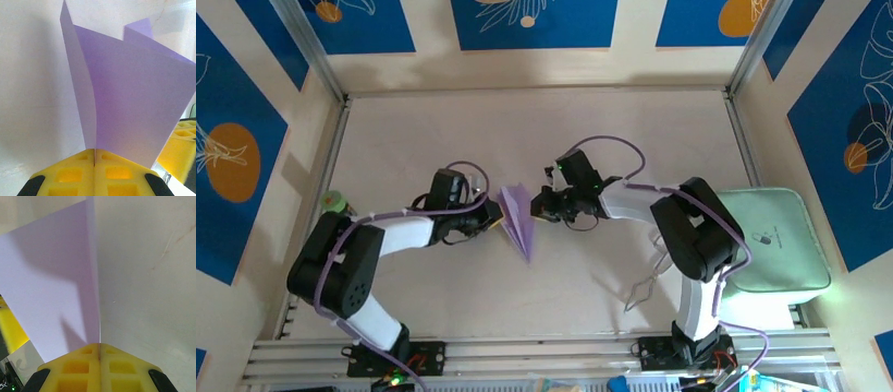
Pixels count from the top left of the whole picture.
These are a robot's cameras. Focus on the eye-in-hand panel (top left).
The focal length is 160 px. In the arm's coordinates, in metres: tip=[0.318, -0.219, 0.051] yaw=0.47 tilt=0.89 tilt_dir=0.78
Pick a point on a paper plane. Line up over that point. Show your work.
Paper plane: at (137, 110)
Spot straight below the gripper: (57, 139)
Error right in the image: about 0.019 m
Error up in the image: about 0.027 m
Image right, in the arm's axes = (cos(yaw), sin(yaw)) = (cos(0.47), sin(0.47)) = (0.892, 0.453)
Image up, in the arm's axes = (-sin(yaw), cos(yaw)) = (-0.453, 0.892)
Move = error right * image right + error up * image up = 0.019 * (0.892, 0.453) + 0.027 * (-0.453, 0.892) = (0.005, 0.033) m
New position = tip + move = (0.318, -0.219) + (0.005, 0.033) = (0.323, -0.186) m
Distance to move = sqrt(0.005^2 + 0.033^2) = 0.033 m
Lined up to begin with (within 0.02 m)? 0.033 >= 0.02, so no
